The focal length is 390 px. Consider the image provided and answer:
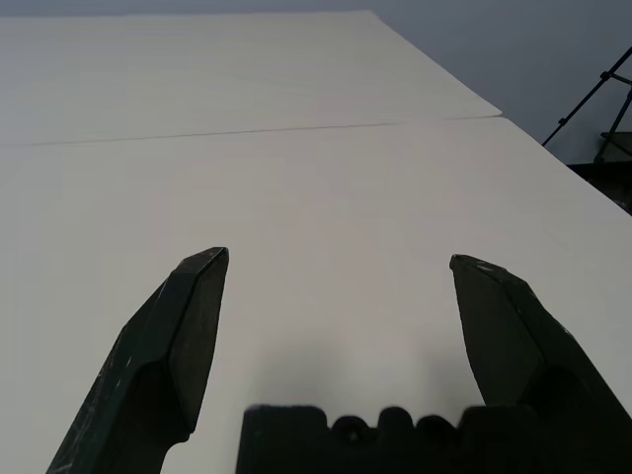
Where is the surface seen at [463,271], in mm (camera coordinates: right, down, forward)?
(44, 10, 112)

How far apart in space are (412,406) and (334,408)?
31 mm

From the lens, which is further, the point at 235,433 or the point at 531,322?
the point at 235,433

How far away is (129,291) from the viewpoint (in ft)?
0.70

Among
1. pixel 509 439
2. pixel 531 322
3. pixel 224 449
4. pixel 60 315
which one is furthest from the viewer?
pixel 60 315

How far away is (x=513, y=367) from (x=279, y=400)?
10.3 cm

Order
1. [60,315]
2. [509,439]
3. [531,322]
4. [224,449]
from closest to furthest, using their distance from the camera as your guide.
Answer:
[509,439] < [531,322] < [224,449] < [60,315]

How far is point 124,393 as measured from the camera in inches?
2.41

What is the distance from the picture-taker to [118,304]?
20.8cm

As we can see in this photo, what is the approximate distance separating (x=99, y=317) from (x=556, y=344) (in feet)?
0.67

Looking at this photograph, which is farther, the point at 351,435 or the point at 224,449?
the point at 224,449

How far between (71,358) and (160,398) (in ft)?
0.48

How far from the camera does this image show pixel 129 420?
62mm

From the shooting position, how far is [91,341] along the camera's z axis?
19.1 cm

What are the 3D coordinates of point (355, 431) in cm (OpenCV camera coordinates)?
(0.7, 3.1, 6.2)

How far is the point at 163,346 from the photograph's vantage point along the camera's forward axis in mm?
70

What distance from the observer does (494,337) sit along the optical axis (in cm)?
9.3

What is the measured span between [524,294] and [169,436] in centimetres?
8.3

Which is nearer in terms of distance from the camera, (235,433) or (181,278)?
(181,278)

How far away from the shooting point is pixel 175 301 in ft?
0.26

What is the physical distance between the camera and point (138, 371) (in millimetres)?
65

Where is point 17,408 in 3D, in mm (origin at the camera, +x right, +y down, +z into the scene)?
(-127, 74, 166)

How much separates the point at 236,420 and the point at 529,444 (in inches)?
4.95
